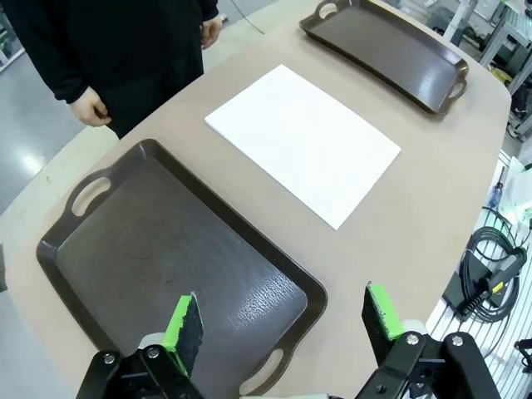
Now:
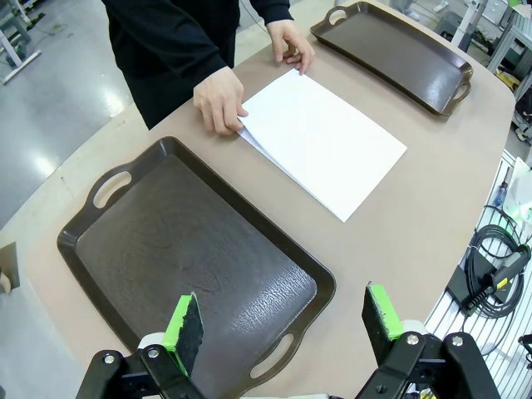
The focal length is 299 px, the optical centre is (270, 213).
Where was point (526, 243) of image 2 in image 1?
[522, 245]
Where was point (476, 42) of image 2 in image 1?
[468, 38]
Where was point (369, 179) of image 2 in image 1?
[362, 183]
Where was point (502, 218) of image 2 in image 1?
[497, 219]
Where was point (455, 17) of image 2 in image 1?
[447, 13]
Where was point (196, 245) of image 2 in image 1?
[179, 256]
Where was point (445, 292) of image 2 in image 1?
[441, 298]
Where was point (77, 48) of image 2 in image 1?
hidden
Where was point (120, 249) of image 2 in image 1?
[100, 260]
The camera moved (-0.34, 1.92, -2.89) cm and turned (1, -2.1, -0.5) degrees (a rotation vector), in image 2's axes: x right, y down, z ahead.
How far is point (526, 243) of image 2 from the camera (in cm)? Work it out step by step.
Match in image 1: (522, 245)
Lens distortion: too large to triangulate
Depth ≈ 61.0 cm
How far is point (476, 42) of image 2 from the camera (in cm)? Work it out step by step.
Match in image 1: (468, 38)
Lens distortion: too large to triangulate
Depth ≈ 208.3 cm
